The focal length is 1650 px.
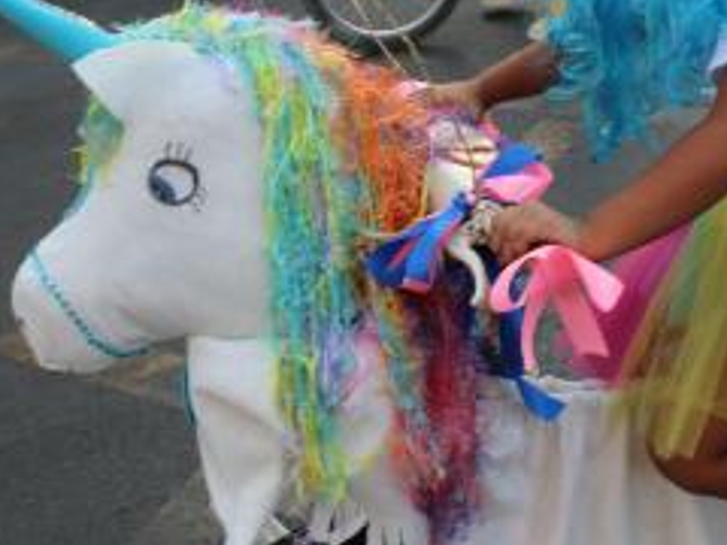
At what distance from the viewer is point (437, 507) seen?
2.36m

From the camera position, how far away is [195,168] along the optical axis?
6.96ft

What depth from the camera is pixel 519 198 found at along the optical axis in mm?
2161

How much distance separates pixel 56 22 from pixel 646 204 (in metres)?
0.78

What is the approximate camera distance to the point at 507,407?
235cm

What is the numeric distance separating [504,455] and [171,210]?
0.61 metres

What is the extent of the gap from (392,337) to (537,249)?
26 centimetres

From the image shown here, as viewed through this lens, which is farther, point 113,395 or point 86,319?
point 113,395

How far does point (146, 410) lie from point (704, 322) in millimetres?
1949

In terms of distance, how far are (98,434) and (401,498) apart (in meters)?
1.68

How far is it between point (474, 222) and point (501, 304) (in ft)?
0.45

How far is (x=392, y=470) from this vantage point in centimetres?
228

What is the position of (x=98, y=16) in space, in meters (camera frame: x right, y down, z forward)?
(-1.12, -1.08, 6.99)

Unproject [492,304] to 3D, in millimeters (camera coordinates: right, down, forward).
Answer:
(162, 40, 2076)

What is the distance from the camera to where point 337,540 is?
2.42 meters

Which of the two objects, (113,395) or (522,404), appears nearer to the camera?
(522,404)

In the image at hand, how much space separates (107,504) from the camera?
11.8ft

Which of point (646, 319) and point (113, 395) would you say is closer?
point (646, 319)

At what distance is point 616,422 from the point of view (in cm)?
239

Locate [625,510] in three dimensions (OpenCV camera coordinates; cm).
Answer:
(39, 35, 244)

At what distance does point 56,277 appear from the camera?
2.20 metres
